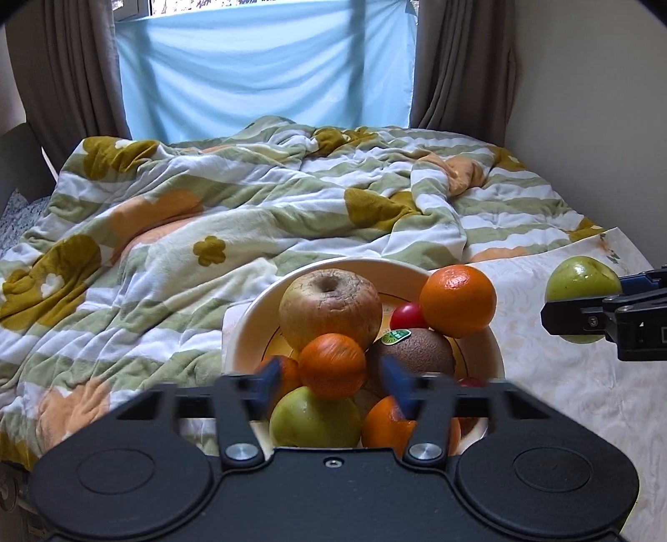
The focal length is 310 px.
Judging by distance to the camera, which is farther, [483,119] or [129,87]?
[483,119]

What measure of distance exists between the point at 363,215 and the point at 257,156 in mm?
344

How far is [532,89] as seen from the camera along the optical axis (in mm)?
869

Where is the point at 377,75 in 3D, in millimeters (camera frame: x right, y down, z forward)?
(199, -968, 1141)

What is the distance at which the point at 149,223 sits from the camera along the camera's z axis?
609mm

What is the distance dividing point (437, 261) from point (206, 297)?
16.07 inches

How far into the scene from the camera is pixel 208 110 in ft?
3.588

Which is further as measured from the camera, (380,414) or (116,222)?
(116,222)

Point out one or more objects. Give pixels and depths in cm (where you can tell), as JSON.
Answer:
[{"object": "rumpled striped blanket", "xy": [249, 200]}, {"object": "pale blue window sheet", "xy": [267, 70]}, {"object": "small orange", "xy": [332, 366], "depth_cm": 14.4}, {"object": "wrinkled brownish apple", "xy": [329, 308], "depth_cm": 18.9}, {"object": "green apple", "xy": [315, 417], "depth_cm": 15.5}, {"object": "kiwi", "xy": [417, 350], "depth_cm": 19.2}]

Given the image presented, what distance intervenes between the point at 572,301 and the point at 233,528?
0.160m

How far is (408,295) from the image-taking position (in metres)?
0.263

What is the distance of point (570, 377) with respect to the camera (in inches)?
8.54

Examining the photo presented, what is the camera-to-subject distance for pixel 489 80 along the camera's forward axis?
101.9cm

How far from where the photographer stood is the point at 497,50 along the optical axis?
0.889 meters

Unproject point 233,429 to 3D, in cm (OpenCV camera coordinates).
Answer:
(-2.5, 3.5, 7.0)

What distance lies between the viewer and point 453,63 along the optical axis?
958mm

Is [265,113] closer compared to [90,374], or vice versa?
[90,374]

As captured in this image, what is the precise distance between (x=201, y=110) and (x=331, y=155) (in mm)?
680
